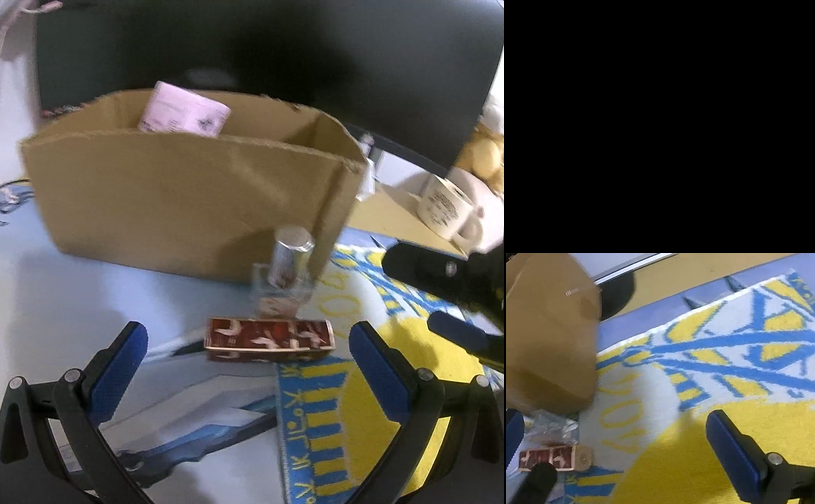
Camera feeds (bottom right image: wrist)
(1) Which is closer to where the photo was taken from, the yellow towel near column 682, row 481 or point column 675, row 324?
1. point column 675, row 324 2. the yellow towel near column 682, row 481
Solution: 2. the yellow towel near column 682, row 481
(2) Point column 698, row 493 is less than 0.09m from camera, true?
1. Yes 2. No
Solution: 2. No
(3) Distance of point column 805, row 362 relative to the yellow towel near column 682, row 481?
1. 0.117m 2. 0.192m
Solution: 1. 0.117m
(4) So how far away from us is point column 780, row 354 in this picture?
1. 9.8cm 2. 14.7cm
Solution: 2. 14.7cm
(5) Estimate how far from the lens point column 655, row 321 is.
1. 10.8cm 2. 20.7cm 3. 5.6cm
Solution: 2. 20.7cm
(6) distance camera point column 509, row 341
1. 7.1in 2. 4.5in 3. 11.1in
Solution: 2. 4.5in
